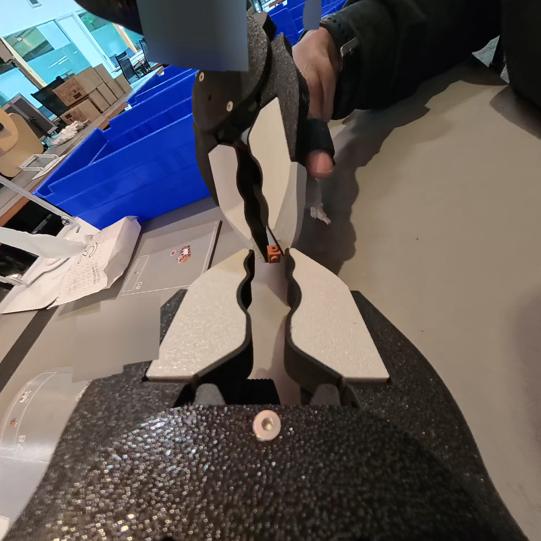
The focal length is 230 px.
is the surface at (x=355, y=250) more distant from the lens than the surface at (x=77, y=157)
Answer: no
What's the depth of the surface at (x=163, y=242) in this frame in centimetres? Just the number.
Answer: 31.0
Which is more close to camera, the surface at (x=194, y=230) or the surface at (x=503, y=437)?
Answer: surface at (x=503, y=437)
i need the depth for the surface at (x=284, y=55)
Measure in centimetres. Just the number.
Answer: 12.9
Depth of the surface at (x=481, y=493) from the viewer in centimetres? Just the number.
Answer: 4.3
